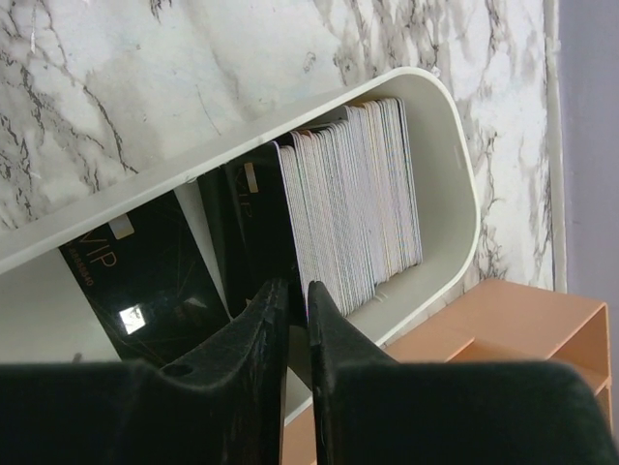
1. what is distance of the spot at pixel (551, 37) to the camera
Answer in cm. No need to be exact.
around 37 centimetres
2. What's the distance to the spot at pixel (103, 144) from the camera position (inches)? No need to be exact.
around 7 inches
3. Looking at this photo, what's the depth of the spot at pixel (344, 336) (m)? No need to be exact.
around 0.09 metres
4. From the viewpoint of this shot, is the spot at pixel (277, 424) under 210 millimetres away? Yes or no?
yes
